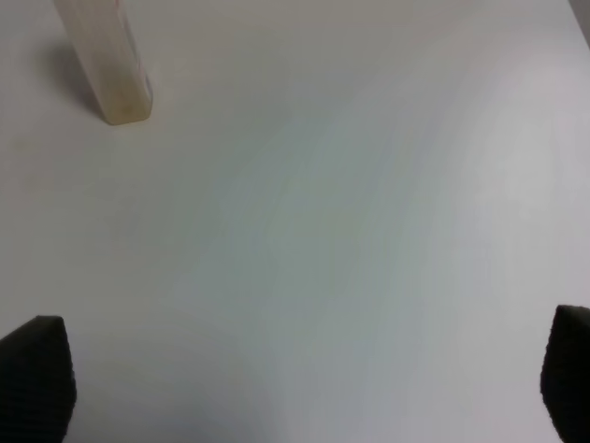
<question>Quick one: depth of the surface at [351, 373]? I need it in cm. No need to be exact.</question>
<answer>36</answer>
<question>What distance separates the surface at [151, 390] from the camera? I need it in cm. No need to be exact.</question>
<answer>35</answer>
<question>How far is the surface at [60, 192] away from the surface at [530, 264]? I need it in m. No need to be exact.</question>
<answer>0.35</answer>
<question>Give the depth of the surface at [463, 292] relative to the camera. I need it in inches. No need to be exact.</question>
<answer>16</answer>
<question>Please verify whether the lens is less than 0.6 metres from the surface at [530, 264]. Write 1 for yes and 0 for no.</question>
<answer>1</answer>
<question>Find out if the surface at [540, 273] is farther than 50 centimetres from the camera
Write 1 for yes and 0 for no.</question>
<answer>0</answer>
